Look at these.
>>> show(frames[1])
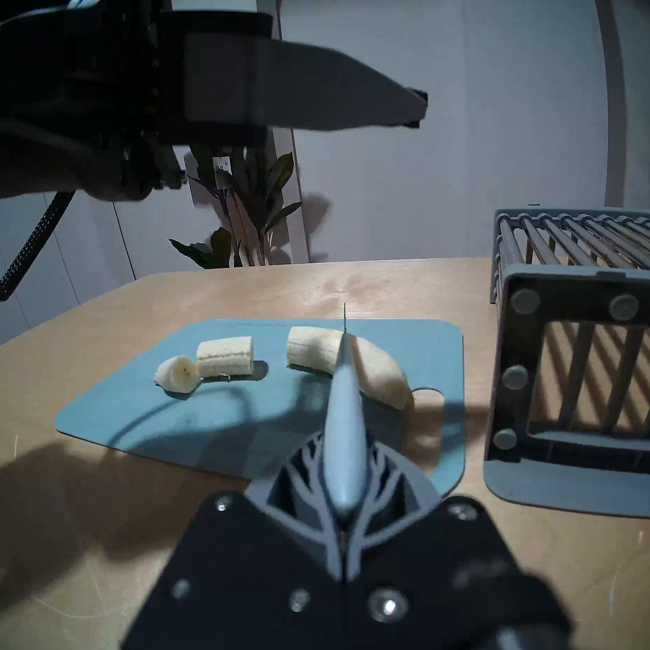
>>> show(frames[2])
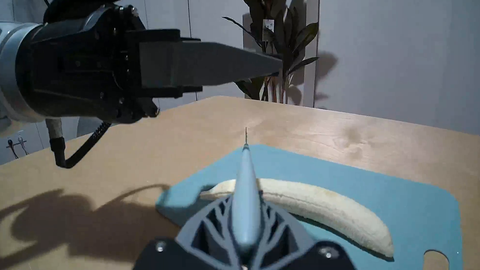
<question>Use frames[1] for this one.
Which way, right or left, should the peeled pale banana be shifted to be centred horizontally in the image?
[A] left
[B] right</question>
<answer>B</answer>
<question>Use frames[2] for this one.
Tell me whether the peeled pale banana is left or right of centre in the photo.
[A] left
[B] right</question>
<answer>B</answer>
